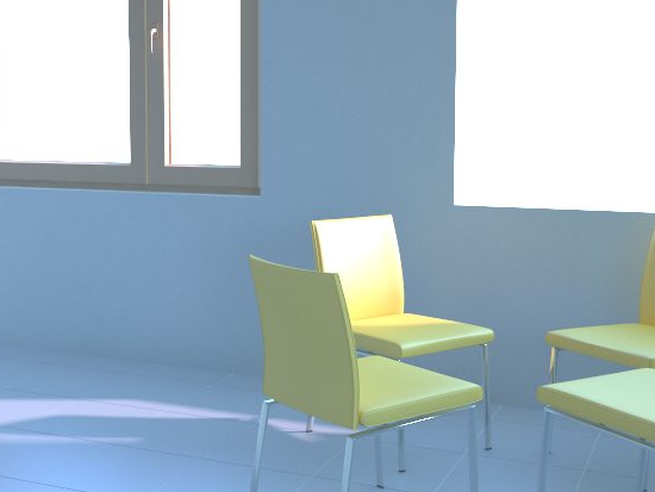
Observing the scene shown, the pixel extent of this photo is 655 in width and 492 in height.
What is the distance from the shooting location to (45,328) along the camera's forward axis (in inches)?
179

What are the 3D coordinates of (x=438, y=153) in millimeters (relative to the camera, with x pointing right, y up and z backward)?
(397, 335, -3850)

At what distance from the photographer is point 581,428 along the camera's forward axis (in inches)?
143

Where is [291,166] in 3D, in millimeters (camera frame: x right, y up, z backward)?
(-140, 306, -4052)

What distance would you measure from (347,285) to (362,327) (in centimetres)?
17

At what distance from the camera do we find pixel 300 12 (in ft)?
13.0

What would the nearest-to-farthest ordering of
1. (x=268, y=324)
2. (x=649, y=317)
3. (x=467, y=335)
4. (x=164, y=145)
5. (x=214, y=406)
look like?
(x=268, y=324)
(x=467, y=335)
(x=649, y=317)
(x=214, y=406)
(x=164, y=145)

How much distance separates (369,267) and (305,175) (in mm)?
633

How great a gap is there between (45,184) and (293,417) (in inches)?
65.2

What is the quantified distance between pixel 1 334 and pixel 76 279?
1.61ft

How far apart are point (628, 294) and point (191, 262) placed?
1.66 metres

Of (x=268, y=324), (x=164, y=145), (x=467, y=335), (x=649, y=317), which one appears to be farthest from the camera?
(x=164, y=145)

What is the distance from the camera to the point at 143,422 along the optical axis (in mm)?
3580

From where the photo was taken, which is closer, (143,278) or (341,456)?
(341,456)

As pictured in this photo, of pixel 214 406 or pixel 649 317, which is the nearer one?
pixel 649 317

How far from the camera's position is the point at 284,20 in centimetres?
399

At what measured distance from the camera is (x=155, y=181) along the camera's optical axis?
433cm

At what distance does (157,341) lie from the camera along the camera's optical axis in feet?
14.3

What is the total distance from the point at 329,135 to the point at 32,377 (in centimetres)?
151

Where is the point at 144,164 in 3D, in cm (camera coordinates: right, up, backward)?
(-76, 34, -434)

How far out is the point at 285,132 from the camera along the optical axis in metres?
4.04

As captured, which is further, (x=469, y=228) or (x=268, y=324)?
(x=469, y=228)

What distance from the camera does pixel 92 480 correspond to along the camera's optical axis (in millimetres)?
3020
